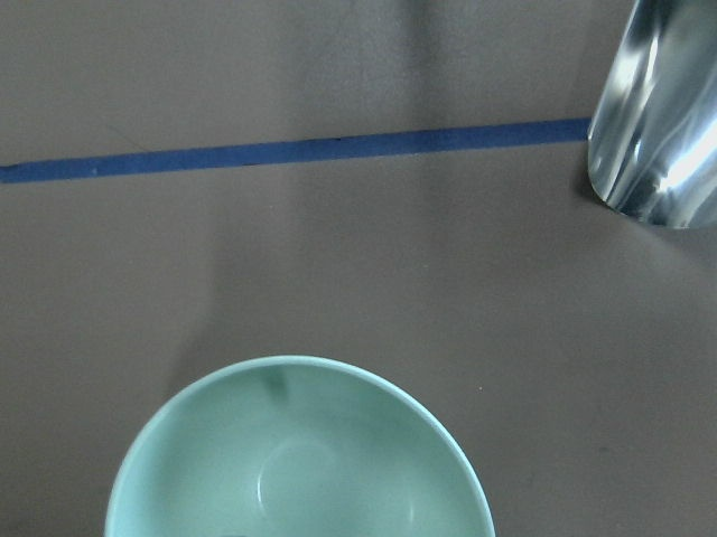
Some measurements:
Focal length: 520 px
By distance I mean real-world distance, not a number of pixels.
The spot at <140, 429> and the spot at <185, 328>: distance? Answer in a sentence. In the real scene, the spot at <140, 429> and the spot at <185, 328> are separated by 5.2 cm, point to point.
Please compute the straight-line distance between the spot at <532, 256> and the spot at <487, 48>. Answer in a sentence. The distance from the spot at <532, 256> to the spot at <487, 48> is 9.5 cm.
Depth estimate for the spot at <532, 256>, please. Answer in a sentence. By my estimate, the spot at <532, 256> is 22.6 cm from the camera.
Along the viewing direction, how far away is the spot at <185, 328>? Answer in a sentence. Along the camera's viewing axis, the spot at <185, 328> is 24.2 cm out.
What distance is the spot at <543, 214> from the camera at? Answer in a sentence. The camera is separated from the spot at <543, 214> by 22.6 cm.
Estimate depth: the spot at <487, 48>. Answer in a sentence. The distance from the camera to the spot at <487, 48> is 23.1 cm.
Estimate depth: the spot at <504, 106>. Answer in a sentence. The distance between the lens and the spot at <504, 106> is 22.9 cm.
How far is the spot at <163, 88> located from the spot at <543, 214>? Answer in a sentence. A straight line from the spot at <163, 88> to the spot at <543, 214> would be 18.6 cm long.
